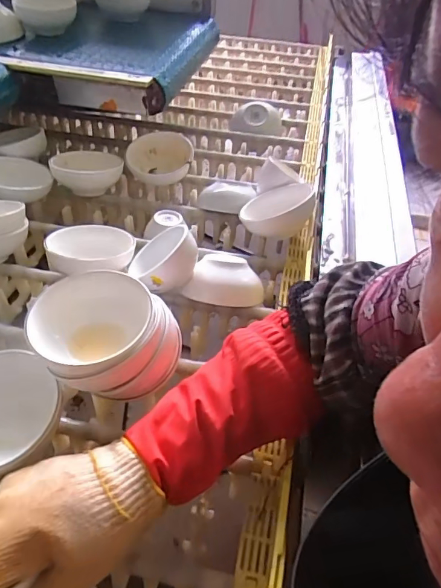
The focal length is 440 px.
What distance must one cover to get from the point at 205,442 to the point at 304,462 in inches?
5.36

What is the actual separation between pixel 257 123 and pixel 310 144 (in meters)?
0.121

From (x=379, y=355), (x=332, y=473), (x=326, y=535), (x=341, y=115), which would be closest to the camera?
(x=379, y=355)

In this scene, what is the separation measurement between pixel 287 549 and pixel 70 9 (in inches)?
37.27

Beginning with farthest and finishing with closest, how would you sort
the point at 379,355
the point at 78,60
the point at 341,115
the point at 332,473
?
the point at 341,115 > the point at 78,60 > the point at 332,473 > the point at 379,355

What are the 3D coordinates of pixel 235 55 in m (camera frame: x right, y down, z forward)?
(0.043, -0.701, 1.281)

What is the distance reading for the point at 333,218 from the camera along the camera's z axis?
0.680 meters

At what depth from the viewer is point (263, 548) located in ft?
1.185

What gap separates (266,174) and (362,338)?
440mm

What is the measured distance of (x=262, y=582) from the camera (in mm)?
343

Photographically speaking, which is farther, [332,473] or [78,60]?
[78,60]

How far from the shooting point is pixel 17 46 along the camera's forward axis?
790mm

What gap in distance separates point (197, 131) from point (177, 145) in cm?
12.7

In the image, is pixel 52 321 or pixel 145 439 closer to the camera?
pixel 145 439

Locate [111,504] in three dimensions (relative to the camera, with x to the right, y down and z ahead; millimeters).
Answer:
(-77, 149, 307)

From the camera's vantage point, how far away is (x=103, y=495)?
309 millimetres

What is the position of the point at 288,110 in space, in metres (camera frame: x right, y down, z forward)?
(0.157, -0.426, 1.011)

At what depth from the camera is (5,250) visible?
1.935ft

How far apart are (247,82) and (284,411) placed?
3.349ft

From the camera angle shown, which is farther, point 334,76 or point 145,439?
point 334,76

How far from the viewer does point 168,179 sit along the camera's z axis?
28.84 inches

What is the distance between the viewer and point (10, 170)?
702 mm

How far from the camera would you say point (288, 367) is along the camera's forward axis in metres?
0.362
